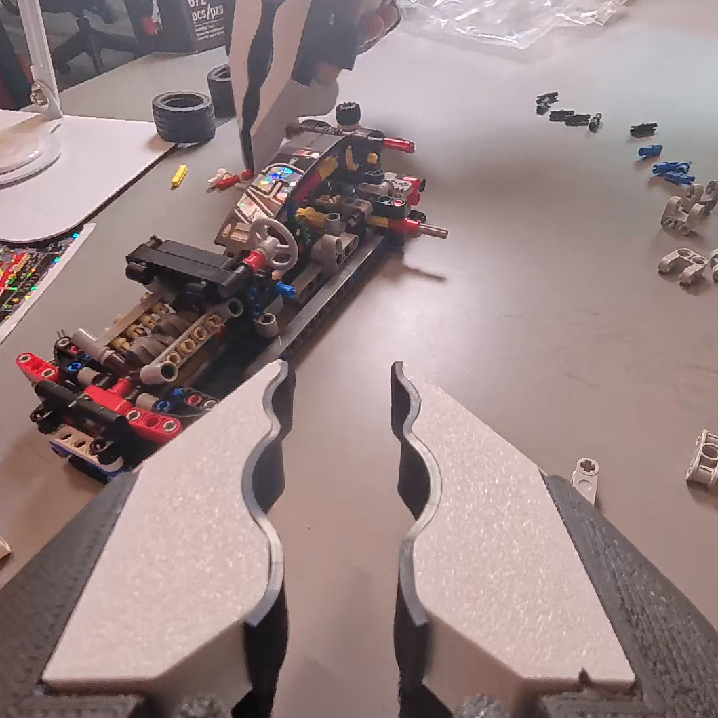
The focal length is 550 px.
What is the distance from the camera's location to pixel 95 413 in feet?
0.62

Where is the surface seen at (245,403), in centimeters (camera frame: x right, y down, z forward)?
(-2.4, 1.0, 11.2)

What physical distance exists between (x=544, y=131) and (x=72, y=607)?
0.42 m

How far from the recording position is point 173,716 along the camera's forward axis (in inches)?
2.32

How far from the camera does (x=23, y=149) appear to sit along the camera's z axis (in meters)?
0.41

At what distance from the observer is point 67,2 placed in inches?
85.15

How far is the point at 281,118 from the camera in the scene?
357 mm

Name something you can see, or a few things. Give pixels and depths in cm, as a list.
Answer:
- half-built car chassis (235, 297): 22.5 cm
- grey bench (574, 403): 22.4 cm

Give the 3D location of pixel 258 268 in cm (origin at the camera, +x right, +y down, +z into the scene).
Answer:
(-4.2, -3.4, 22.4)

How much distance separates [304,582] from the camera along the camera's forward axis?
0.17m

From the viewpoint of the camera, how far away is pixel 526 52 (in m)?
0.51

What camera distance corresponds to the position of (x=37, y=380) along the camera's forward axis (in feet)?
0.70
